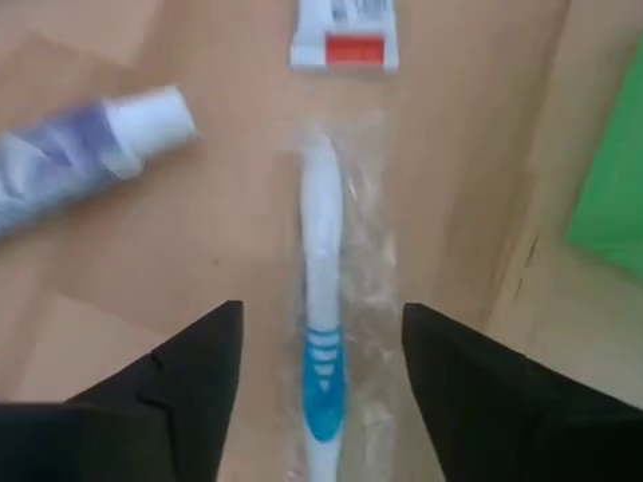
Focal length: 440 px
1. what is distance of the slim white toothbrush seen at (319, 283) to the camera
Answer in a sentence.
Along the camera's viewing axis, the slim white toothbrush seen at (319, 283) is 0.138 m out.
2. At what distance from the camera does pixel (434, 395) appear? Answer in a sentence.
From the viewpoint of this photo, pixel (434, 395) is 0.090 m away.
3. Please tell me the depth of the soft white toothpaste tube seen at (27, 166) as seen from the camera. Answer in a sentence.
From the look of it, the soft white toothpaste tube seen at (27, 166) is 0.118 m from the camera.
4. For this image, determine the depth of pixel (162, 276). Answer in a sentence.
In this image, the depth of pixel (162, 276) is roughly 0.135 m.
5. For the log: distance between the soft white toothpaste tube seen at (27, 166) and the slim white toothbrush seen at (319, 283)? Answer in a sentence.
The distance from the soft white toothpaste tube seen at (27, 166) to the slim white toothbrush seen at (319, 283) is 0.092 m.
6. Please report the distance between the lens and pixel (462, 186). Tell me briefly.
Pixel (462, 186) sits 0.150 m from the camera.
